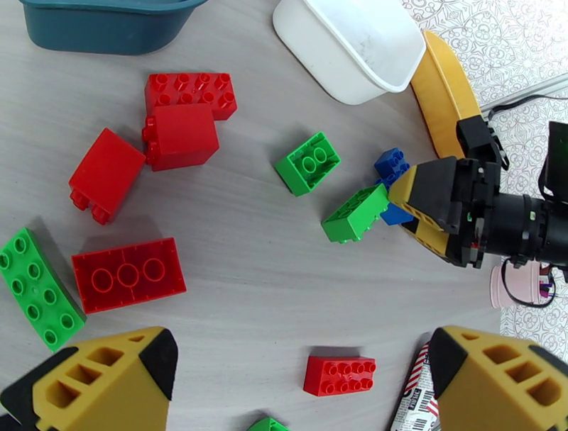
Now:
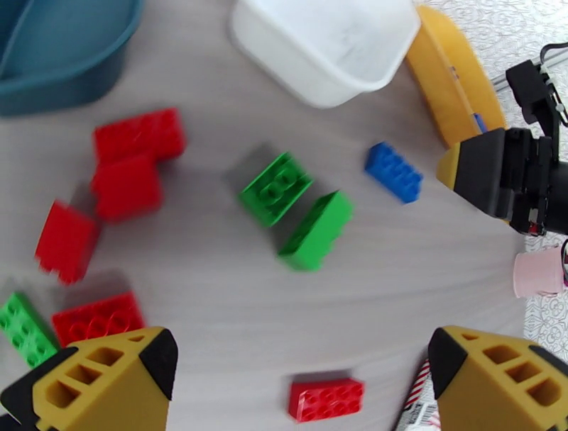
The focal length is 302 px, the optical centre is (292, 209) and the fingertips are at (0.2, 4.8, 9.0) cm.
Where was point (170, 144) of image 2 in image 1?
[224, 104]
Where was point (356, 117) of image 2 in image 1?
[369, 118]
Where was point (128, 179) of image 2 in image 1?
[188, 123]
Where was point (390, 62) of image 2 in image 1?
[406, 71]
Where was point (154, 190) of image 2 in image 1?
[213, 139]
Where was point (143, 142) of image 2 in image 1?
[201, 96]
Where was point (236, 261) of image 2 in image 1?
[269, 225]
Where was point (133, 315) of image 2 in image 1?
[171, 264]
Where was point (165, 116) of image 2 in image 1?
[220, 78]
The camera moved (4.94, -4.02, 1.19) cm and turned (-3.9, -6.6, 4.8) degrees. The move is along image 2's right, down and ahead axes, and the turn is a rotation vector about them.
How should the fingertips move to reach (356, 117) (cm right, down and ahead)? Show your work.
Same point in image 1: (369, 118)
Lens distortion: small
Without the rotation = (369, 118) rotated by (3.9, 6.6, -4.8) degrees = (400, 83)
Disparity in x = 400 - 356 = 44 px
Pixels from centre = 400 - 292 = 108 px
Depth = (focal length · move right - pixels from centre · move ahead) / disparity = (302 · 4.94 - 108 · 1.19) / 44 = (1491.88 - 128.52) / 44 = 1363.36 / 44 = 31.0 cm
Right of the camera ≈ 6.8 cm
Down from the camera ≈ -9.9 cm
Offset = (right, down, depth) - fingertips = (6.8, -9.9, 31.0) - (0.2, 4.8, 9.0) = (6.6, -14.7, 22.0) cm
Is that point where the fingertips would close? no
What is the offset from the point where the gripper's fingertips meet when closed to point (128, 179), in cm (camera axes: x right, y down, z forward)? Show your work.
Same point in image 1: (188, 123)
Lens distortion: too large to triangulate
Depth ≈ 15.6 cm
Right of the camera ≈ -9.7 cm
Down from the camera ≈ -1.7 cm
Offset = (right, down, depth) - fingertips = (-9.7, -1.7, 15.6) - (0.2, 4.8, 9.0) = (-9.9, -6.5, 6.6) cm
Is that point where the fingertips would close? no
